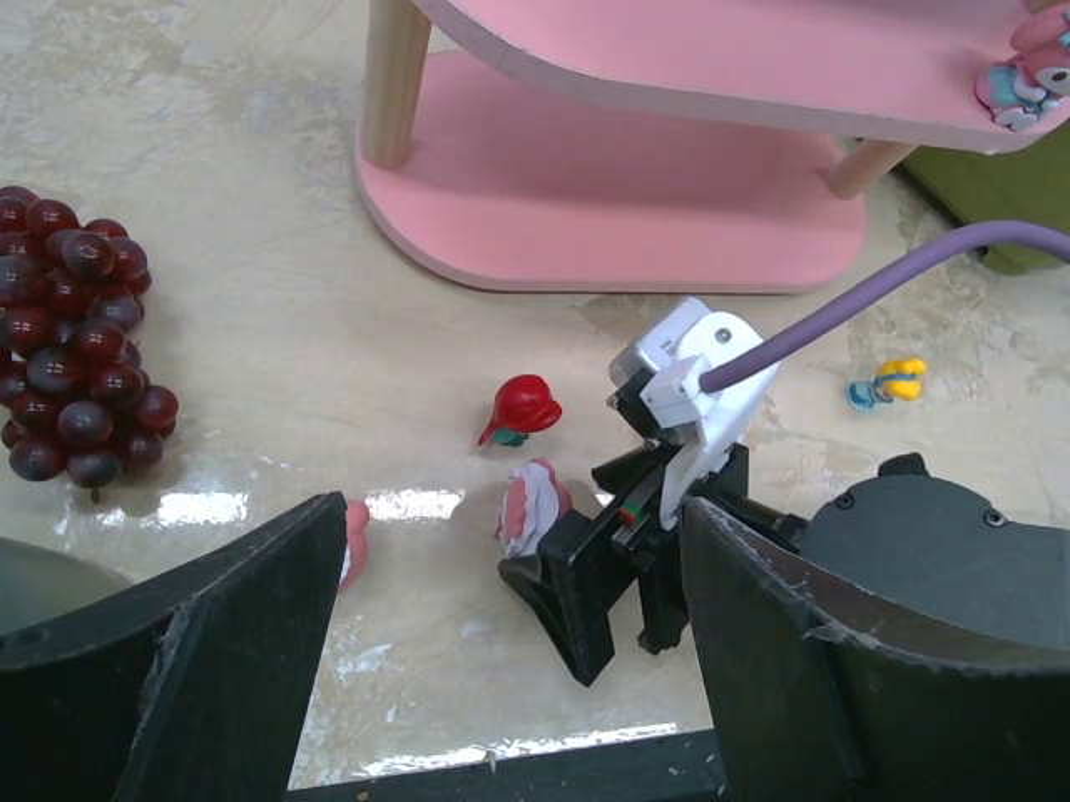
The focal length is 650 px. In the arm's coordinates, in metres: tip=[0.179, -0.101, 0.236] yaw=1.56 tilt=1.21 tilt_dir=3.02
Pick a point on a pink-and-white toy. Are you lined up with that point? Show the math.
Pink-and-white toy: at (537, 500)
Going straight down, the gripper lands at: (405, 591)
Gap right in the image ≈ 0.057 m
Gap up in the image ≈ 0.041 m
Image right, in the arm's axes = (cos(yaw), sin(yaw)) = (cos(1.56), sin(1.56)) = (0.011, 1.000)
Image up, in the arm's axes = (-sin(yaw), cos(yaw)) = (-1.000, 0.011)
Move = gap right · image right + gap up · image up = 0.057 · (0.011, 1.000) + 0.041 · (-1.000, 0.011) = (-0.040, 0.057) m
Target = tip + move = (0.179, -0.101) + (-0.040, 0.057) = (0.139, -0.044) m
Length of the move = √((-0.040)² + 0.057²) = 0.070 m
Lined up (within 0.02 m)? 0.070 ≥ 0.02, so no
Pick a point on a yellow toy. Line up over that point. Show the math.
Yellow toy: at (896, 380)
Going straight down, the gripper lands at: (405, 591)
Gap right in the image ≈ 0.325 m
Gap up in the image ≈ 0.146 m
Image right, in the arm's axes = (cos(yaw), sin(yaw)) = (cos(1.56), sin(1.56)) = (0.011, 1.000)
Image up, in the arm's axes = (-sin(yaw), cos(yaw)) = (-1.000, 0.011)
Move = gap right · image right + gap up · image up = 0.325 · (0.011, 1.000) + 0.146 · (-1.000, 0.011) = (-0.142, 0.327) m
Target = tip + move = (0.179, -0.101) + (-0.142, 0.327) = (0.037, 0.226) m
Length of the move = √((-0.142)² + 0.327²) = 0.357 m
Already lined up (within 0.02 m)? 0.357 ≥ 0.02, so no
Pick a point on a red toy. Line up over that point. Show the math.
Red toy: at (525, 408)
Going straight down, the gripper lands at: (405, 591)
Gap right in the image ≈ 0.054 m
Gap up in the image ≈ 0.094 m
Image right, in the arm's axes = (cos(yaw), sin(yaw)) = (cos(1.56), sin(1.56)) = (0.011, 1.000)
Image up, in the arm's axes = (-sin(yaw), cos(yaw)) = (-1.000, 0.011)
Move = gap right · image right + gap up · image up = 0.054 · (0.011, 1.000) + 0.094 · (-1.000, 0.011) = (-0.093, 0.055) m
Target = tip + move = (0.179, -0.101) + (-0.093, 0.055) = (0.086, -0.046) m
Length of the move = √((-0.093)² + 0.055²) = 0.108 m
Already lined up (within 0.02 m)? 0.108 ≥ 0.02, so no
